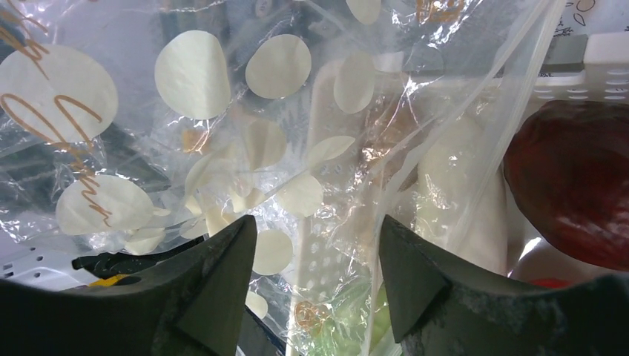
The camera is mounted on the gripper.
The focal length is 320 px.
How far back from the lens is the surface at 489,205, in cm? I'd say 18.0 centimeters.
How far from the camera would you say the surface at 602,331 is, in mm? Its depth is about 34 millimeters.
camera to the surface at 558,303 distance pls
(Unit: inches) Roughly 1.6 inches.
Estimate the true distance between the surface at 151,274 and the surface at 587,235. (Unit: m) roughly 0.168 meters
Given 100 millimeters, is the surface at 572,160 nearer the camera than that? No
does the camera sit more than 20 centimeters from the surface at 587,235 No
